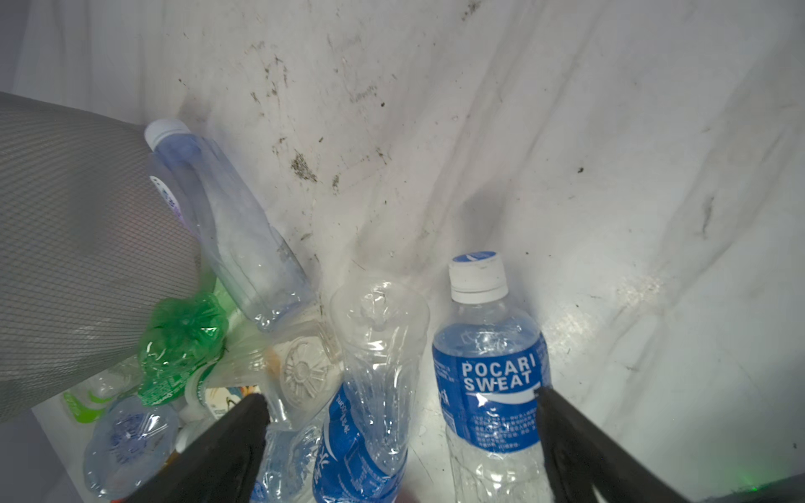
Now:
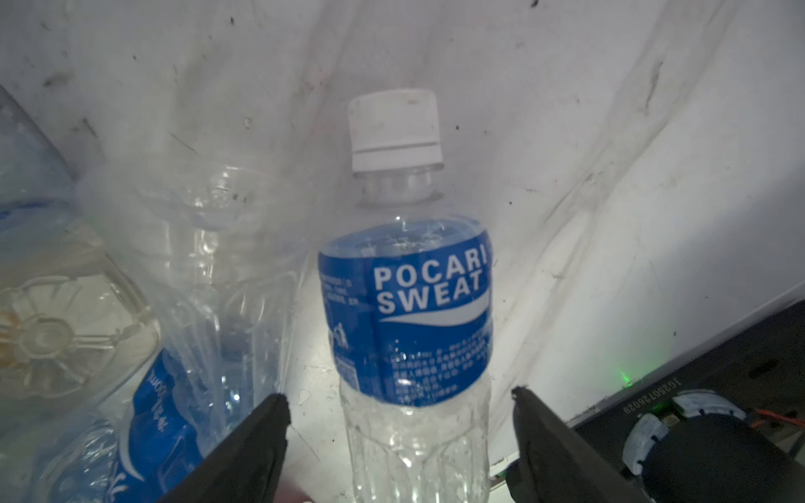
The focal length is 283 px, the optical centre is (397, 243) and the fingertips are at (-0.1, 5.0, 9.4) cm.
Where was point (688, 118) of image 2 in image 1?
[755, 241]
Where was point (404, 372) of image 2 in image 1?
[481, 428]
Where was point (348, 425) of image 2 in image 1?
[451, 456]
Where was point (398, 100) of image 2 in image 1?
[474, 267]
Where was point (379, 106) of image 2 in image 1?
[464, 269]
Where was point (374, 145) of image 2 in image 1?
[462, 290]
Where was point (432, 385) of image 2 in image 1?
[500, 440]
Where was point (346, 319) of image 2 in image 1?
[447, 388]
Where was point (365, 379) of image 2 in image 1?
[459, 427]
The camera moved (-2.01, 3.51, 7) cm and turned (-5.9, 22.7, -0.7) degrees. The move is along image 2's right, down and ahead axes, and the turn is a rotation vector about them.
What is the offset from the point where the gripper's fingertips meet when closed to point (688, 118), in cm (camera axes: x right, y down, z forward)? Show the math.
Match in image 1: (755, 241)
Lens distortion: small
Corrected for the turn = (755, 241) rotated by (5.9, -22.7, 0.7) degrees = (555, 219)
Shift in x = 555 - 688 = -133 px
Pixels from centre = 555 - 397 = 158 px
Depth = (focal length × move right - pixels from centre × move ahead) / shift = (283 × (-2.01) - 158 × 7) / (-133) = (-568.83 - 1106) / (-133) = -1674.83 / (-133) = 12.6 cm
Right of the camera ≈ 13.0 cm
Down from the camera ≈ -5.2 cm
Offset = (right, down, depth) - fingertips = (13.0, -5.2, 12.6) - (-0.1, 5.0, 9.4) = (13.1, -10.2, 3.2) cm
Would the fingertips close on that exact spot? no
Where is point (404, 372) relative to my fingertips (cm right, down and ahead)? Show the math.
Match in image 1: (481, 428)
Lens distortion: small
Corrected for the turn = (481, 428) rotated by (5.9, -22.7, 0.7) degrees = (363, 384)
Shift in x = 363 - 404 = -41 px
Pixels from centre = 363 - 397 = -34 px
Depth = (focal length × move right - pixels from centre × move ahead) / shift = (283 × (-2.01) - (-34) × 7) / (-41) = (-568.83 - (-238)) / (-41) = -330.83 / (-41) = 8.1 cm
Right of the camera ≈ 0.2 cm
Down from the camera ≈ 3.5 cm
Offset = (right, down, depth) - fingertips = (0.2, 3.5, 8.1) - (-0.1, 5.0, 9.4) = (0.3, -1.5, -1.3) cm
Would the fingertips close on that exact spot? no
